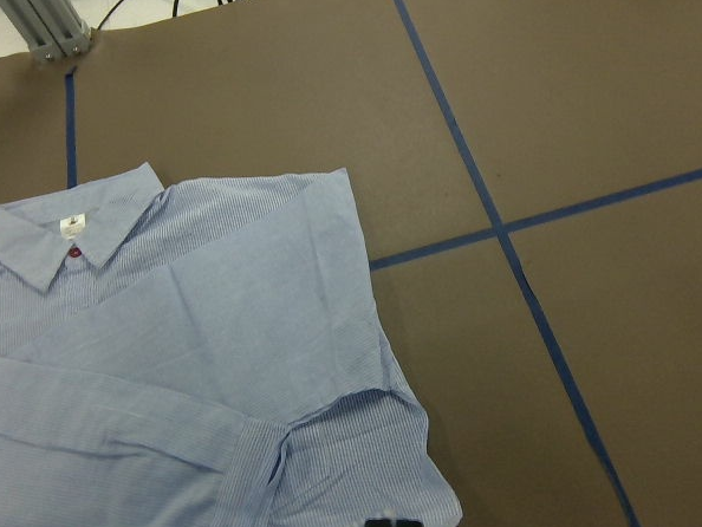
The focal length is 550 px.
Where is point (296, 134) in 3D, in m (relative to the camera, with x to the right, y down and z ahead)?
(-0.058, -0.136, 0.573)

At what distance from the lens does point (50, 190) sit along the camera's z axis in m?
0.567

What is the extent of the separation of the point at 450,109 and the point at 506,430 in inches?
12.83

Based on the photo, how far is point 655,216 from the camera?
19.51 inches

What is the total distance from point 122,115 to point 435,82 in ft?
1.141

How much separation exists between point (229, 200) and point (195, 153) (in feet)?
0.259

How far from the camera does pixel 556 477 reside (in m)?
0.406

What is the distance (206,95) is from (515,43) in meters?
0.349

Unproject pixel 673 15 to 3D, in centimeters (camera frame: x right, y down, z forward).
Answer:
(35.7, -27.5, 60.4)

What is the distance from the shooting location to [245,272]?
50.2 cm

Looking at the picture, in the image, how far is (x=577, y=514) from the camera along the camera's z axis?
394mm

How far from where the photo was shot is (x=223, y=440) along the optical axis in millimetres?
433

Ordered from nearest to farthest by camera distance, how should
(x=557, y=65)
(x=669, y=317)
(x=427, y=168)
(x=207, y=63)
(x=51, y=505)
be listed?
(x=51, y=505)
(x=669, y=317)
(x=427, y=168)
(x=557, y=65)
(x=207, y=63)

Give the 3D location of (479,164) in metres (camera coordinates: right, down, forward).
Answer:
(0.126, -0.097, 0.537)

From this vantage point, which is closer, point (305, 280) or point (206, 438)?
point (206, 438)

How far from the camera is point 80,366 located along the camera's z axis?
0.468 meters

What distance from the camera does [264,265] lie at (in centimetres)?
50.3

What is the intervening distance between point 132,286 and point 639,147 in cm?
50.0

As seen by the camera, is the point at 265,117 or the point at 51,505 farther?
the point at 265,117

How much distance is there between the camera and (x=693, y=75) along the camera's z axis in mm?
565

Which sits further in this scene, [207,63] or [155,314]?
[207,63]

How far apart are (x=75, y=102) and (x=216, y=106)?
0.558 feet

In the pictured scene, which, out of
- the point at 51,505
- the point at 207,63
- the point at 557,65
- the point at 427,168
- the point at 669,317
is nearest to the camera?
the point at 51,505
